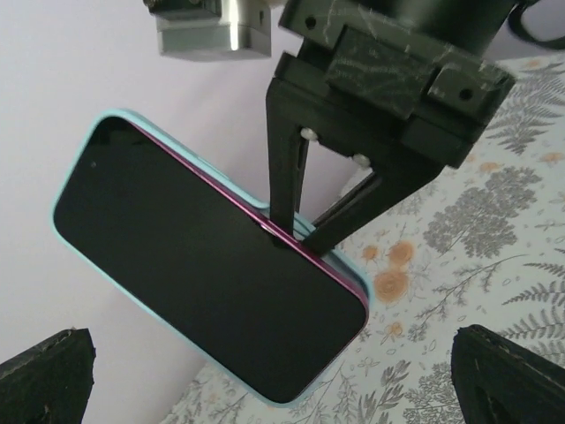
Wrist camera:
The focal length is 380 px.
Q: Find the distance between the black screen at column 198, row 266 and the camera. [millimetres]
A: 172
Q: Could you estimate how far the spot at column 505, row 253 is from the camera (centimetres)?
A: 36.9
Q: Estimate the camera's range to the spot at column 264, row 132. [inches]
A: 19.0
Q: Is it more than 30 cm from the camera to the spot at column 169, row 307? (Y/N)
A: N.
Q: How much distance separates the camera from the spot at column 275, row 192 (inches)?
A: 6.2
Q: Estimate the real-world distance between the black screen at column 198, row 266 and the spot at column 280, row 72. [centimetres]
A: 9.1
